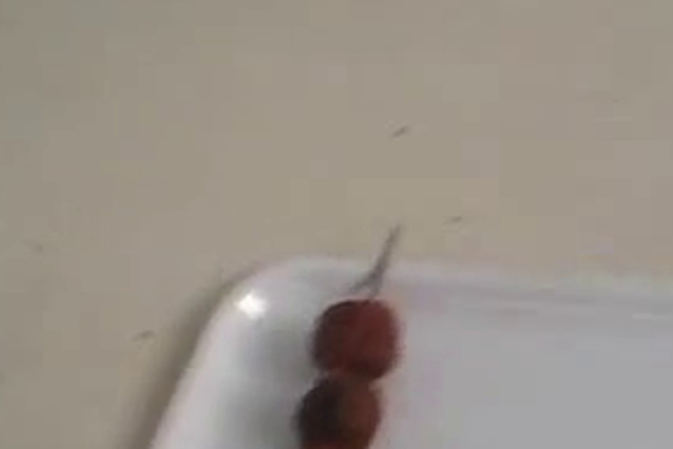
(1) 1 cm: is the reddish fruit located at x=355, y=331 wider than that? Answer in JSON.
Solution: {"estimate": true}
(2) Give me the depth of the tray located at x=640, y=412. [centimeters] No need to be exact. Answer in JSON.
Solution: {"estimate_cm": 35}
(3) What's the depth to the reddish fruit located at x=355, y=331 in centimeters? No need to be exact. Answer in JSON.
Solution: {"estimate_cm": 36}
